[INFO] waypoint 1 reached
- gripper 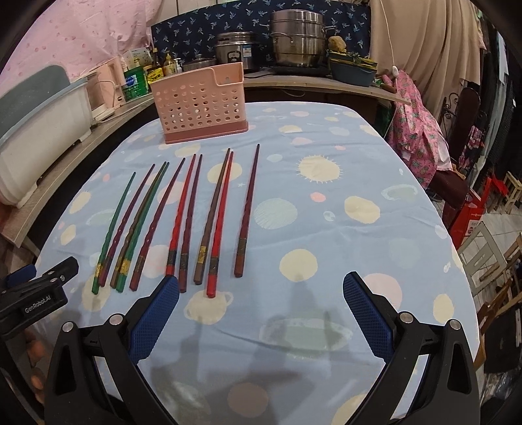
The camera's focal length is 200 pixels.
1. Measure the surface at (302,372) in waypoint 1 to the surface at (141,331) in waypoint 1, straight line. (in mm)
120
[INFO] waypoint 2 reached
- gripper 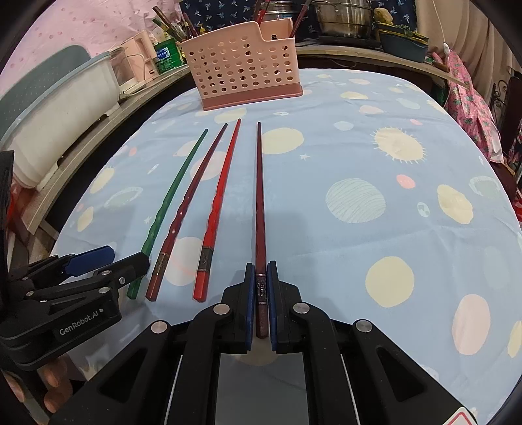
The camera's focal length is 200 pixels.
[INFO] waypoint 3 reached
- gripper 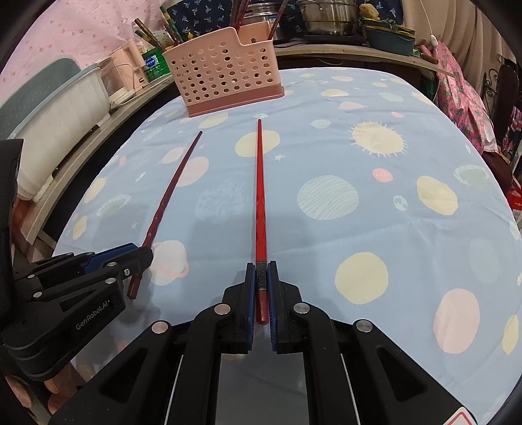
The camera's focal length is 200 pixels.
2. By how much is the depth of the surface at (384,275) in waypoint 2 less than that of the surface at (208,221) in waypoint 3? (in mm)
58
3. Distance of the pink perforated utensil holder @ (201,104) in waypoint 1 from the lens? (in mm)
333
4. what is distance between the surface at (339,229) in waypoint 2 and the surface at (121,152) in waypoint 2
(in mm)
409
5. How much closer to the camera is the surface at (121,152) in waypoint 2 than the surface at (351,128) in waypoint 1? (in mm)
64
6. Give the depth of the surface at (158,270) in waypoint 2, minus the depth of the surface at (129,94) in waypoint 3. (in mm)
-351
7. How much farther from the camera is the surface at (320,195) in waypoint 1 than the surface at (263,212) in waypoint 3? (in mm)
85
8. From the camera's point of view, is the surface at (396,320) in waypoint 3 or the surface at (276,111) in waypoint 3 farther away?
surface at (276,111) in waypoint 3
